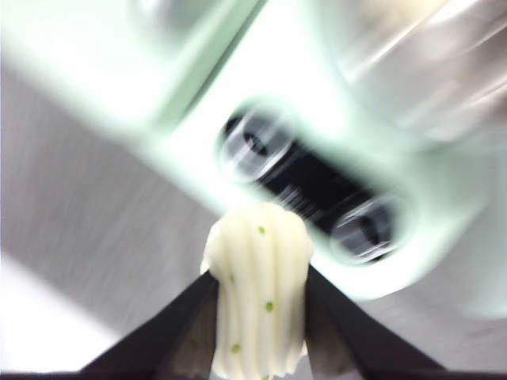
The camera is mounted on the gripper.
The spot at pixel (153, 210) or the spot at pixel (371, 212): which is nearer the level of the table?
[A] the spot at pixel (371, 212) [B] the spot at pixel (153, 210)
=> [B] the spot at pixel (153, 210)
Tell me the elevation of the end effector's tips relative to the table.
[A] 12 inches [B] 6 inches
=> [B] 6 inches
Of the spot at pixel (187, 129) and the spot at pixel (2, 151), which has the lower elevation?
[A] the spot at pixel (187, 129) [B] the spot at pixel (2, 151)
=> [B] the spot at pixel (2, 151)
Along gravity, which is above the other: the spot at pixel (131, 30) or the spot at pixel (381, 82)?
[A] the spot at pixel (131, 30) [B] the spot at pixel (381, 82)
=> [A] the spot at pixel (131, 30)
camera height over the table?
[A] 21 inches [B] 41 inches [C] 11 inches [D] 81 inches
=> [C] 11 inches
